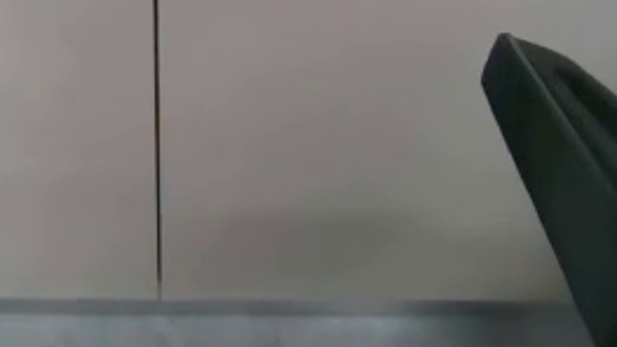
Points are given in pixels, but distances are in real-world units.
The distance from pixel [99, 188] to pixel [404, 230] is twenty-four centimetres.
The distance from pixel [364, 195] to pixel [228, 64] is seventeen centimetres.
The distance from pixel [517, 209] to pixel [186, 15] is thirty-two centimetres.
